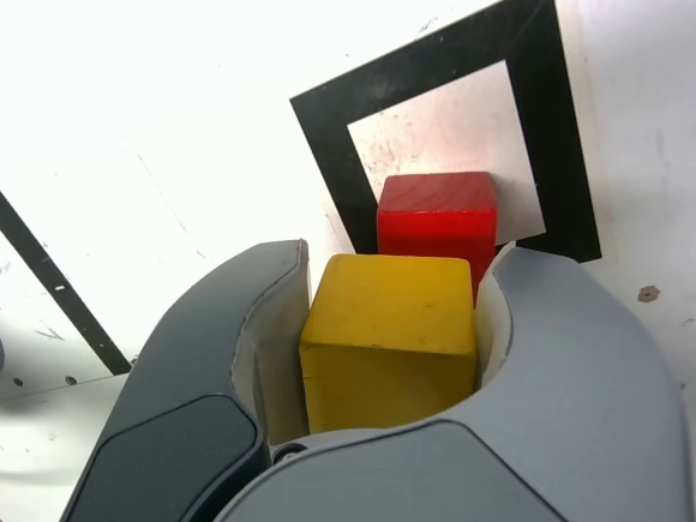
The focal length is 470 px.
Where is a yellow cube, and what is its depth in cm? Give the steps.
Pixel: (388, 351)
Edges: (300, 346), (474, 331)
Apparent size = √((474 - 300)² + (346 - 331)²) = 175 px
Physical size ≈ 3.9 cm
Depth = focal length × physical size / apparent size = 470 × 3.9 / 175 = 10.5 cm
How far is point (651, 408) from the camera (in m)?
0.062
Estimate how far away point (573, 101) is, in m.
0.165
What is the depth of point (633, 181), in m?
0.173
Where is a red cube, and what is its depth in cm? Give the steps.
Pixel: (433, 215)
Edges: (378, 235), (495, 235)
Apparent size = 495 - 378 = 117 px
Physical size ≈ 3.9 cm
Depth = focal length × physical size / apparent size = 470 × 3.9 / 117 = 15.7 cm
